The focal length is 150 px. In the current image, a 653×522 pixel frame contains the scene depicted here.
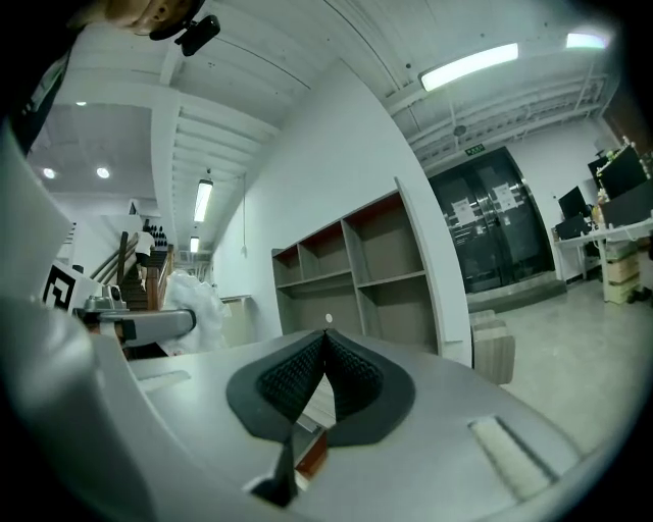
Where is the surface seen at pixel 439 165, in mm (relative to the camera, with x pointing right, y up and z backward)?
(1925, 1638, -2094)

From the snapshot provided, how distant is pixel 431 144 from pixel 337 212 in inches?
92.83

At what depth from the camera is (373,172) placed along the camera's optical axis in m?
0.631

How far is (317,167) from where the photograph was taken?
2.858 feet

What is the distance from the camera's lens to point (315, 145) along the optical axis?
89.6cm

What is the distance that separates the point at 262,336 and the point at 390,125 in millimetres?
1833

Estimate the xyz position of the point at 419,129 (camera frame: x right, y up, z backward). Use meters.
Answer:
(1.185, 1.686, -1.471)

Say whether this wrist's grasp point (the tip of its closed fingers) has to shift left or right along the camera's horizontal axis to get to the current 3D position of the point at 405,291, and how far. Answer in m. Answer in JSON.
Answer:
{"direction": "right", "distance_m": 0.282}

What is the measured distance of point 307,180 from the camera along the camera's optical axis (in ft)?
3.059

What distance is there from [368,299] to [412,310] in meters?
0.165

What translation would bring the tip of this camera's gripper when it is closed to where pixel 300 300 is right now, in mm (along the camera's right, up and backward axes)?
(-162, -193, -802)

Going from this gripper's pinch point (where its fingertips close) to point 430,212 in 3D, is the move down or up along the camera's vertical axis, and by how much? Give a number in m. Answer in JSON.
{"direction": "up", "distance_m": 0.222}

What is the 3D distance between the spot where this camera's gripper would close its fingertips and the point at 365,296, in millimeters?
484

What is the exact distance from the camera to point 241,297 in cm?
113.0

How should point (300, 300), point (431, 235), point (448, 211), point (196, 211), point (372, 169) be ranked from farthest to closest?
point (448, 211) > point (196, 211) > point (300, 300) > point (372, 169) > point (431, 235)

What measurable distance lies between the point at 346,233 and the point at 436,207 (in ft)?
1.135

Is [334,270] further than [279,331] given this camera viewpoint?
No

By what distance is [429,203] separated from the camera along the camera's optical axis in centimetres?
48.3

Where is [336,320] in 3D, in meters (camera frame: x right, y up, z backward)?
(0.038, -0.300, -0.727)

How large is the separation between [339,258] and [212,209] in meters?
2.909

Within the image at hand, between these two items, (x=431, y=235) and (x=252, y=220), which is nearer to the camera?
(x=431, y=235)

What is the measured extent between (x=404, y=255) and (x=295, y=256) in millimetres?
641

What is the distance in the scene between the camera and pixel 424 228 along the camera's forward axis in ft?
1.616

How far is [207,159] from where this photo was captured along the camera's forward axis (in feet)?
4.771

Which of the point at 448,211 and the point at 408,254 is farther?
the point at 448,211

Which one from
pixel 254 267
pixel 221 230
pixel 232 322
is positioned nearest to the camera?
pixel 232 322

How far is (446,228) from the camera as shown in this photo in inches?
17.63
